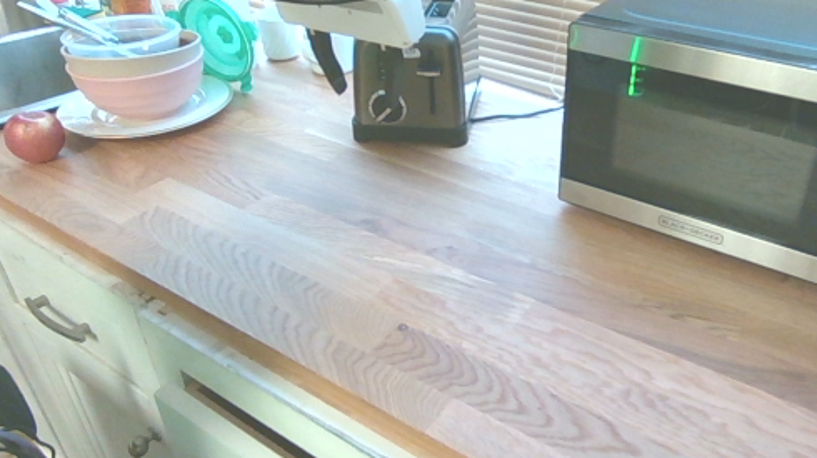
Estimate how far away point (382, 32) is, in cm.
73.0
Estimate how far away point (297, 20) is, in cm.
79.3
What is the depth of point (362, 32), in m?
0.747
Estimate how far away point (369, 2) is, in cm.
71.7
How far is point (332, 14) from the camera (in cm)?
75.4
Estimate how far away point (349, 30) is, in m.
0.757
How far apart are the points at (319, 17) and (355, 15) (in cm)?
6.0
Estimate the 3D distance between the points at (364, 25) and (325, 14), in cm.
5.6
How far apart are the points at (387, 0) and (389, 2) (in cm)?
0.2
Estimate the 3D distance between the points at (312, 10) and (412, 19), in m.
0.138
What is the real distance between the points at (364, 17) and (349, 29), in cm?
3.3
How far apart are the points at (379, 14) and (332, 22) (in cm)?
7.7
